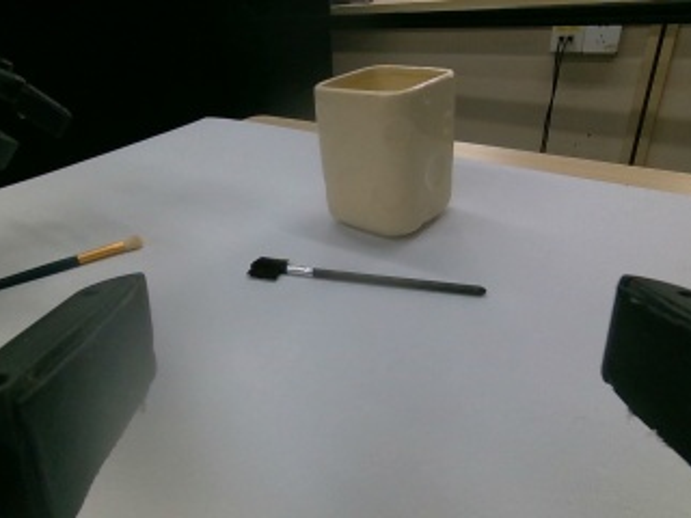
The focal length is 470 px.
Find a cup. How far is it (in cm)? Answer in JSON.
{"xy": [385, 150], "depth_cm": 31.4}
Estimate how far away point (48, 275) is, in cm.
36.2
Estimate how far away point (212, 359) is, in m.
0.265
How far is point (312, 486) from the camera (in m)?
0.194
